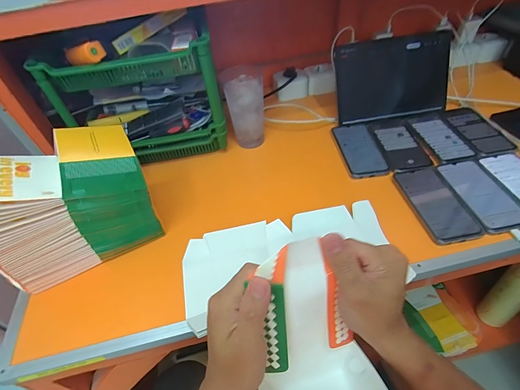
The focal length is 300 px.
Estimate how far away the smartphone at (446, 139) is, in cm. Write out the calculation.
Edges: (409, 122), (475, 155)
Real span across the line of sight: about 15.1 cm
Span in the image = sqrt((475 - 409)^2 + (155 - 122)^2) = 74 px
Distance = focal length * real span / span in the image = 300 * 15.1 / 74 = 61.2 cm
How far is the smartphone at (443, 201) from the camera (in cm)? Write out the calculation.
Edges: (409, 171), (463, 241)
Real span across the line of sight: about 15.0 cm
Span in the image = sqrt((463 - 409)^2 + (241 - 171)^2) = 88 px
Distance = focal length * real span / span in the image = 300 * 15.0 / 88 = 51.1 cm
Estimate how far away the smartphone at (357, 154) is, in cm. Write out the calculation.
Edges: (349, 125), (372, 176)
Real span across the line of sight: about 11.5 cm
Span in the image = sqrt((372 - 349)^2 + (176 - 125)^2) = 56 px
Distance = focal length * real span / span in the image = 300 * 11.5 / 56 = 61.6 cm
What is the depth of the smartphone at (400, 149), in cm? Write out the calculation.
Edges: (368, 125), (432, 163)
Real span across the line of sight: about 15.4 cm
Span in the image = sqrt((432 - 368)^2 + (163 - 125)^2) = 74 px
Distance = focal length * real span / span in the image = 300 * 15.4 / 74 = 62.4 cm
